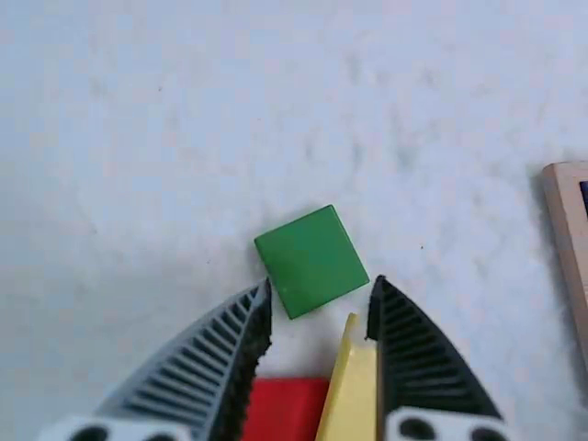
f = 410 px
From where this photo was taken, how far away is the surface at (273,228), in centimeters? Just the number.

17.2

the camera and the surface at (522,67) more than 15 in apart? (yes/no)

no

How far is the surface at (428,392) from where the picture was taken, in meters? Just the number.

0.083

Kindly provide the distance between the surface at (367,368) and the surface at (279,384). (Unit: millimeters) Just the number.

33

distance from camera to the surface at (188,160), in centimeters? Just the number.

17.7

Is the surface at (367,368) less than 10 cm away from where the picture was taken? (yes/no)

no

